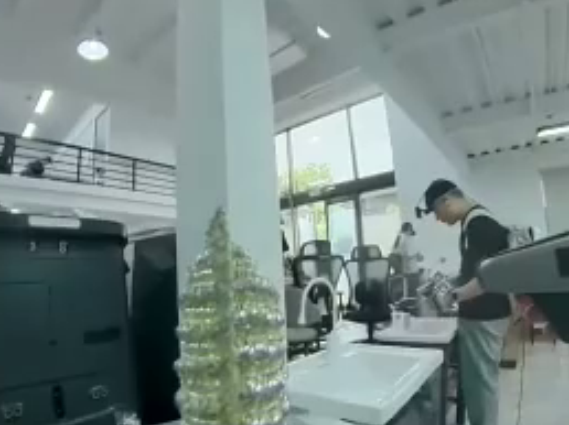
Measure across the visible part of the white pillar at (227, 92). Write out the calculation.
True size ≈ 30.0 cm
Opposite edges: (178, 95), (271, 91)
Apparent size = √((271 − 178)² + (95 − 91)²) = 93 px
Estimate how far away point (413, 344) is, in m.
1.654
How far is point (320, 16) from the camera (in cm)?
174.4
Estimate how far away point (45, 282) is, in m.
0.800
